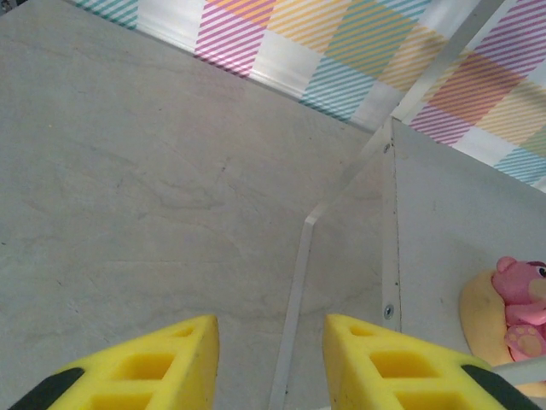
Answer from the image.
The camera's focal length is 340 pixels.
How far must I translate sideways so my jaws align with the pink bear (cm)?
Right 12.0 cm.
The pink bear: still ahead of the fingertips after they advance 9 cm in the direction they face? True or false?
False.
